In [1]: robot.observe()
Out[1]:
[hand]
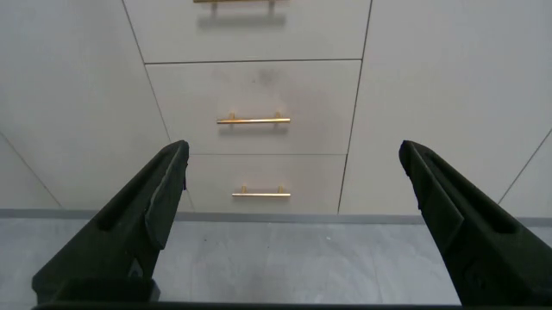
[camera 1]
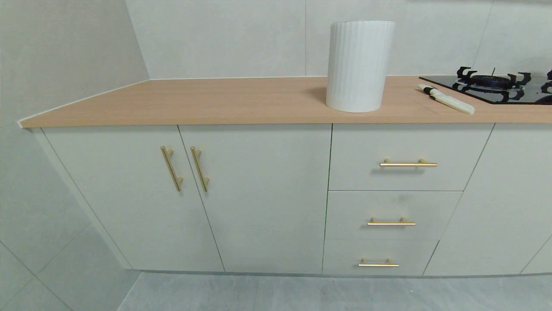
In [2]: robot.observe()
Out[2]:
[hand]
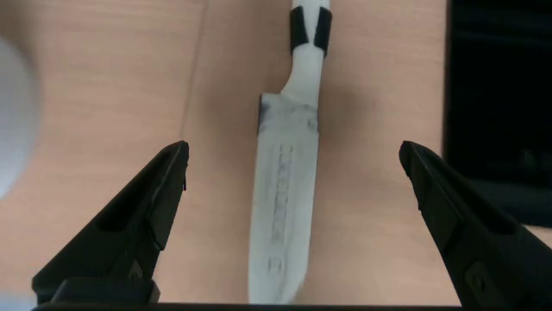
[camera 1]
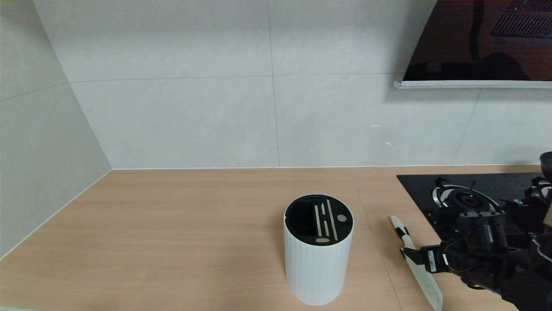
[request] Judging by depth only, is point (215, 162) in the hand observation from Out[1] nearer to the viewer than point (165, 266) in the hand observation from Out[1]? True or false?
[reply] true
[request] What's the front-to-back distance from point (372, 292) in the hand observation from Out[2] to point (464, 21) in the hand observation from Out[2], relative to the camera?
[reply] 3.1 centimetres
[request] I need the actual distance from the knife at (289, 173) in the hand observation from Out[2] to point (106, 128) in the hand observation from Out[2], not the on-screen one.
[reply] 14.4 centimetres
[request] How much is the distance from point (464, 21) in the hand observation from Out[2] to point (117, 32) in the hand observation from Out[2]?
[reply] 28.2 centimetres
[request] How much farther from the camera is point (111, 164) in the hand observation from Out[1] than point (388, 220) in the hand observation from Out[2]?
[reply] 51.2 centimetres
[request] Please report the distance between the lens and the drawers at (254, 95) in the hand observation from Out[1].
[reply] 56.5 centimetres
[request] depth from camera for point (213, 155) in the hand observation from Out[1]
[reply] 67.6 centimetres
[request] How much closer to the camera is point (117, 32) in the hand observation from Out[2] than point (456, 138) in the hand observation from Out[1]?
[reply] 39.1 centimetres
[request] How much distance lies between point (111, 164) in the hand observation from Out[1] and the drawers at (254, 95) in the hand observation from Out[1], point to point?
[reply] 42.9 centimetres
